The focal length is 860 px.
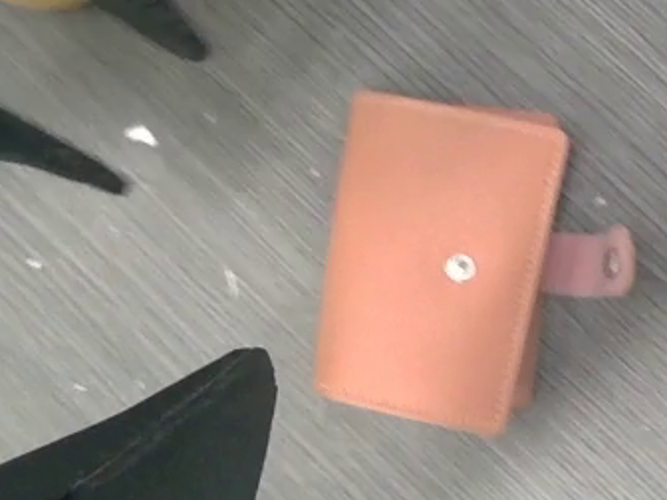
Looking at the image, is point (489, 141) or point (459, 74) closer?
point (489, 141)

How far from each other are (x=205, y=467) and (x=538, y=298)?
0.184 m

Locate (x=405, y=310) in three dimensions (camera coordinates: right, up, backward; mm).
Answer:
(25, -20, -288)

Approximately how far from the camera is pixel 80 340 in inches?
13.60

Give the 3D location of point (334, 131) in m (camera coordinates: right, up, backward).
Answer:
(0.002, 0.043, -0.321)

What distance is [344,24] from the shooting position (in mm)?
321

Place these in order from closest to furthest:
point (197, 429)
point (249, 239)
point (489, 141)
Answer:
point (197, 429) < point (489, 141) < point (249, 239)

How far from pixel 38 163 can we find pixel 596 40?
0.183m

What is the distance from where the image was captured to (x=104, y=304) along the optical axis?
0.343 meters

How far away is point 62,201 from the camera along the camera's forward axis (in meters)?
0.349

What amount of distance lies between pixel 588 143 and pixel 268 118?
4.62 inches

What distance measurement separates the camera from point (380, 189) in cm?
29.3

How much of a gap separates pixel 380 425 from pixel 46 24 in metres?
0.197

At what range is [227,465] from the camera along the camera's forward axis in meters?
0.133

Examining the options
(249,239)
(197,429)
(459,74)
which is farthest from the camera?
(249,239)

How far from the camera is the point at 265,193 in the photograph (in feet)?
1.073

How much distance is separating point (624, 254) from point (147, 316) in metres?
0.177

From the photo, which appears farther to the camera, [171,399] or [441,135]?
[441,135]

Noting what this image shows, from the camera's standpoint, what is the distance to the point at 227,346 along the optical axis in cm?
33.0

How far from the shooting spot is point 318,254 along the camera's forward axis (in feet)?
1.053

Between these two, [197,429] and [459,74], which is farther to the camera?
[459,74]

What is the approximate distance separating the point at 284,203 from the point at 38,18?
119mm

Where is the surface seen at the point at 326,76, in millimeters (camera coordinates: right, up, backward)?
(-1, 63, -322)
